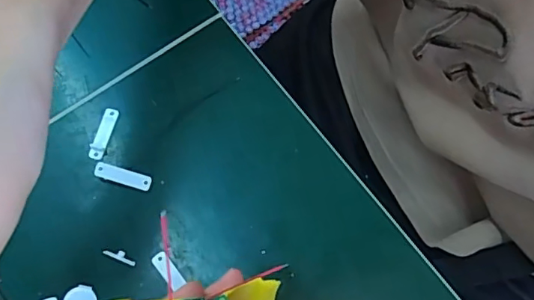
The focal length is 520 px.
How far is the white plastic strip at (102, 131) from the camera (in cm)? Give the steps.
Edges: (113, 108), (93, 159)
True size ~ 3.7 cm
Size in the image = sqrt((113 - 93)**2 + (159 - 108)**2) = 55 px
Depth = focal length * true size / size in the image = 520 * 3.7 / 55 = 35.0 cm
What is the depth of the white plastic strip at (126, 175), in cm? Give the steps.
Edges: (94, 168), (151, 186)
True size ~ 3.9 cm
Size in the image = sqrt((151 - 94)**2 + (186 - 168)**2) = 60 px
Depth = focal length * true size / size in the image = 520 * 3.9 / 60 = 33.8 cm
